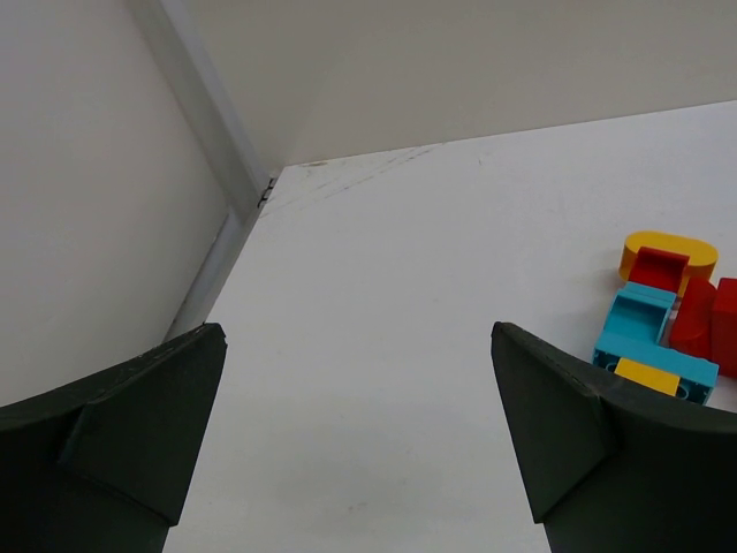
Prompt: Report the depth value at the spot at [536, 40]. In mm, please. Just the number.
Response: 512

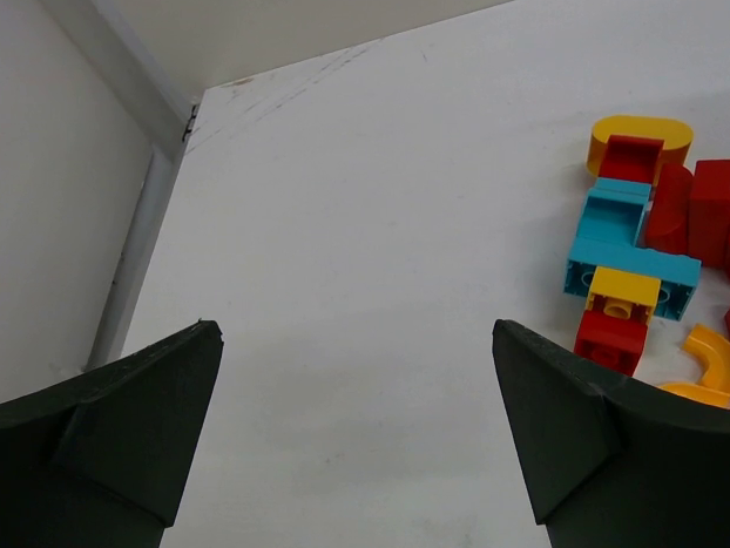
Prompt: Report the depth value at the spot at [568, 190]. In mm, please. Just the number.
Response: 356

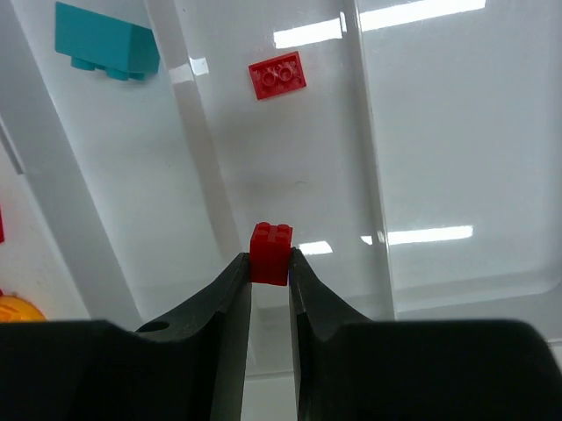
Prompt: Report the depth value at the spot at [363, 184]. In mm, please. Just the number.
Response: 188

